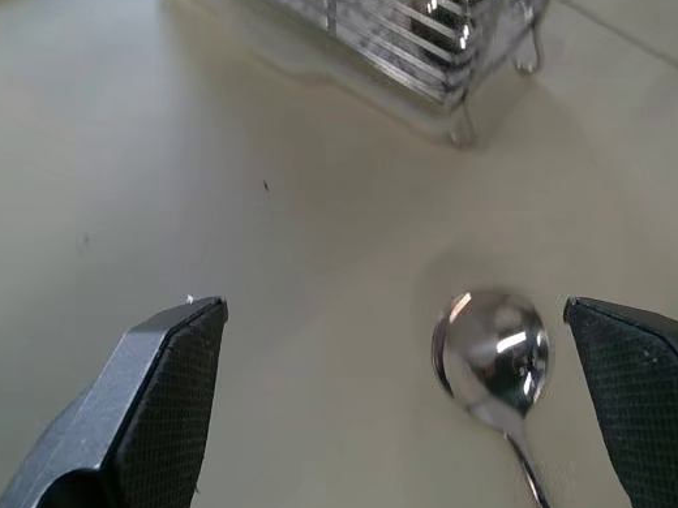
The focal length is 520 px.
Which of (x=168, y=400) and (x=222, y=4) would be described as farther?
(x=222, y=4)

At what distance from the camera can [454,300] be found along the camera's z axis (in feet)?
0.67

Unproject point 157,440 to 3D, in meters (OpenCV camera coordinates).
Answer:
(-0.024, 0.024, 0.065)

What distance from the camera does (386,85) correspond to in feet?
0.80

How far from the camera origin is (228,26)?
272 millimetres

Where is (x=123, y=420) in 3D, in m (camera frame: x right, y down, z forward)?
(-0.026, 0.020, 0.060)

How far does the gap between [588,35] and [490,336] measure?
189mm

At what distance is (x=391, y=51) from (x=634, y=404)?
0.612 feet

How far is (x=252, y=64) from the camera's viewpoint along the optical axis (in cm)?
26.1

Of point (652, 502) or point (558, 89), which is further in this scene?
point (558, 89)

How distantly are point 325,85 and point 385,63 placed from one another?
34 millimetres

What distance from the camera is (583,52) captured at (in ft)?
0.91

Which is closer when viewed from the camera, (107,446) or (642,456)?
(107,446)

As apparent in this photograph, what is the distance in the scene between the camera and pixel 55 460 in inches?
2.17

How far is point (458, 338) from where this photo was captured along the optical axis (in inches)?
7.70

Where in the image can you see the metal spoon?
(496, 357)

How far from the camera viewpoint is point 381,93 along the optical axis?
0.819 ft

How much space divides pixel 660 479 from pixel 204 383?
7.1cm
